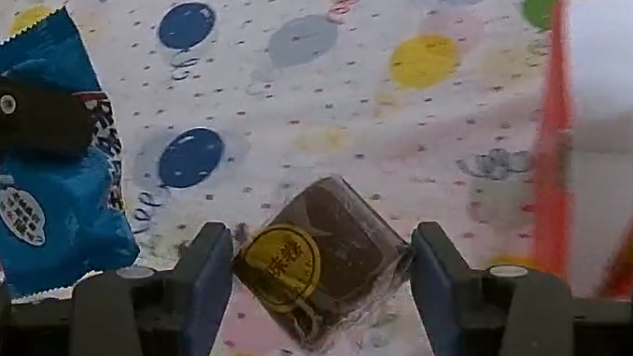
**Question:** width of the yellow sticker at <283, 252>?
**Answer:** Roughly 1.4 centimetres

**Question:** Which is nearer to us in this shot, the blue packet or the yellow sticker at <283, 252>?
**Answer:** The yellow sticker

